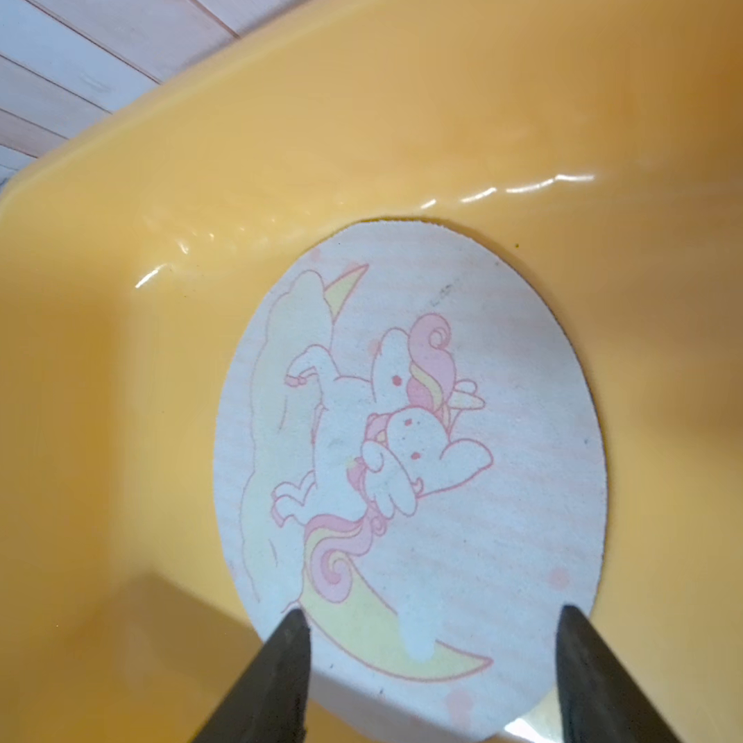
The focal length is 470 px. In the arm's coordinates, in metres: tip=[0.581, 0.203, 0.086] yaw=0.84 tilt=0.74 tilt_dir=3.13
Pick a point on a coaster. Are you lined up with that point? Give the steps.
Coaster: at (410, 460)
Spot straight below the gripper: (539, 559)
Offset right in the image ≈ -0.048 m
Offset up in the image ≈ 0.025 m
Image right, in the arm's axes = (cos(yaw), sin(yaw)) = (cos(0.84), sin(0.84)) = (0.667, 0.745)
Image up, in the arm's axes = (-sin(yaw), cos(yaw)) = (-0.745, 0.667)
Move = offset right × image right + offset up × image up = -0.048 × (0.667, 0.745) + 0.025 × (-0.745, 0.667) = (-0.051, -0.019) m
Target = tip + move = (0.581, 0.203) + (-0.051, -0.019) = (0.530, 0.184) m
Distance to move = √((-0.051)² + (-0.019)²) = 0.054 m
Lined up (within 0.02 m)? 0.054 ≥ 0.02, so no
